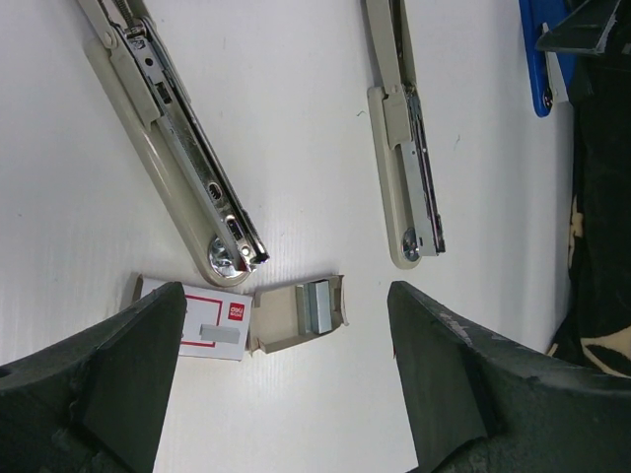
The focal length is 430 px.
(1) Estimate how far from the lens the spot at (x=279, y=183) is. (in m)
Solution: 0.285 metres
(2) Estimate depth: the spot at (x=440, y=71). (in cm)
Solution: 40.3 centimetres
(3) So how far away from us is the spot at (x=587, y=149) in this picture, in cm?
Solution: 58.3 centimetres
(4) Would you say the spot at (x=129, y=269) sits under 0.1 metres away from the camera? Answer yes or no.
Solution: no
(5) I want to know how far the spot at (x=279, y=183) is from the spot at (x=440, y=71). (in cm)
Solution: 21.8 centimetres
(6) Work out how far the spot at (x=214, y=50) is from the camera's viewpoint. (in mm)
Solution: 252 millimetres
